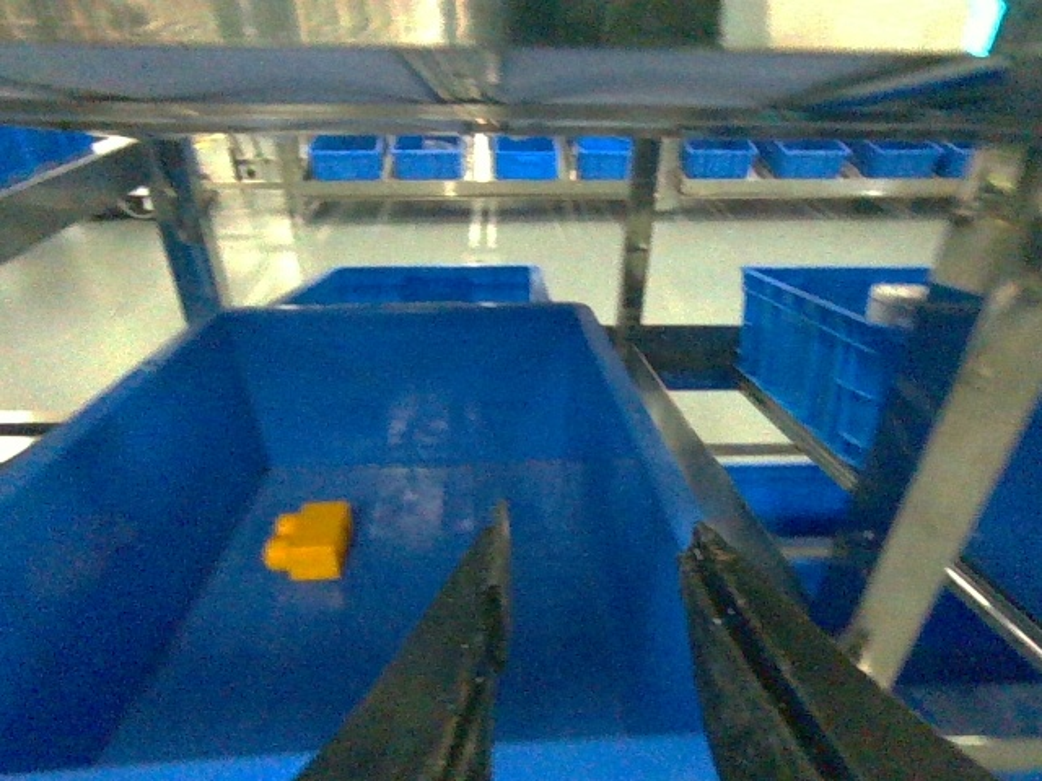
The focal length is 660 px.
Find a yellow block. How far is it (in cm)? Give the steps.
Location: (311, 541)
Edge pixels: (267, 541), (350, 541)
Size in the image = 350 - 267 = 83 px
Actual size ~ 6.3 cm
Depth = focal length * actual size / size in the image = 660 * 6.3 / 83 = 50.1 cm
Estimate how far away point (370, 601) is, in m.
0.505
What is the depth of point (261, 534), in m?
0.571
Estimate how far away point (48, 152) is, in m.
0.766
